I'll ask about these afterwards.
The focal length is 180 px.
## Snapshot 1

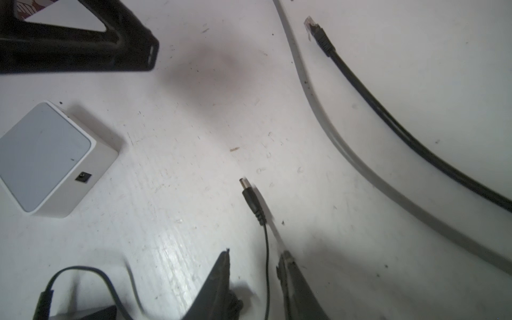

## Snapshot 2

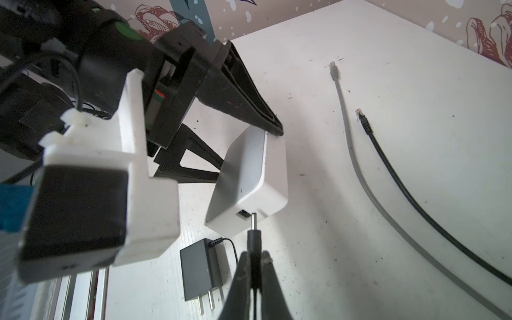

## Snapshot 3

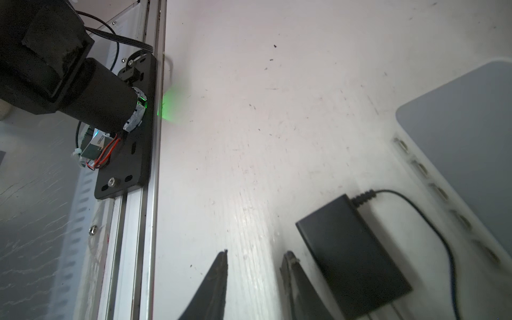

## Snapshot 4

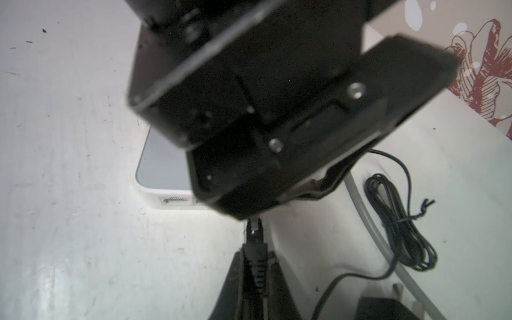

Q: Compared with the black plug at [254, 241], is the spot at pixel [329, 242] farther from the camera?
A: yep
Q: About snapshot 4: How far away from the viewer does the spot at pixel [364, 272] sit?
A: approx. 114 millimetres
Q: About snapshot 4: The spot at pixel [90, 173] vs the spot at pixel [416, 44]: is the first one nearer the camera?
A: nope
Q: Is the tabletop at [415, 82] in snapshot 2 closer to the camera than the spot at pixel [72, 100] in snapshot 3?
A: nope
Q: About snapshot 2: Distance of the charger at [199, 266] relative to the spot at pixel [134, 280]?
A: approx. 98 millimetres
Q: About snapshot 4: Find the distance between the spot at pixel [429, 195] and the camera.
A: approx. 169 millimetres
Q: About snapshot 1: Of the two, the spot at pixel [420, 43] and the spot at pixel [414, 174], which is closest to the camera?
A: the spot at pixel [414, 174]
